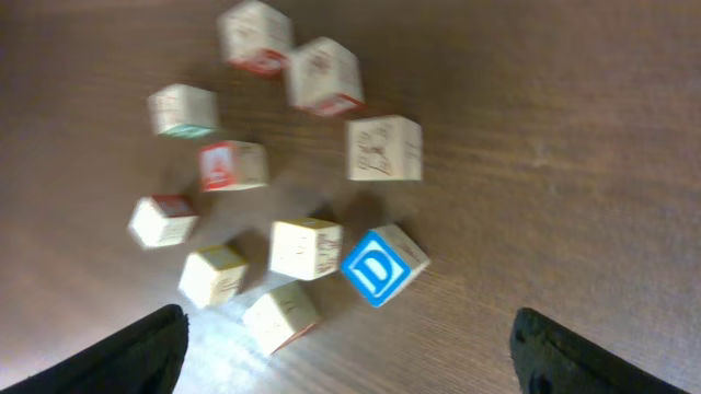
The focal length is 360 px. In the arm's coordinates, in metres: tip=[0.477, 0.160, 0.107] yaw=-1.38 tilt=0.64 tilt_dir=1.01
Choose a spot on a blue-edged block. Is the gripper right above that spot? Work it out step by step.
Blue-edged block: pixel (378, 271)
Spot straight below the gripper: (448, 258)
Offset right in the picture ≈ -0.028 m
Offset up in the picture ≈ -0.005 m
Picture right, in the arm's axes = (cos(yaw), sin(yaw)) = (cos(-1.38), sin(-1.38)) = (0.190, -0.982)
Picture up, in the arm's axes = (-sin(yaw), cos(yaw)) = (0.982, 0.190)
Move = offset right × picture right + offset up × picture up = -0.028 × (0.190, -0.982) + (-0.005) × (0.982, 0.190) = (-0.010, 0.027) m
Goal = tip + move = (0.477, 0.160) + (-0.010, 0.027) = (0.467, 0.187) m
Length of the move = √((-0.010)² + 0.027²) = 0.029 m
Lined up (within 0.02 m)? 0.029 ≥ 0.02, so no
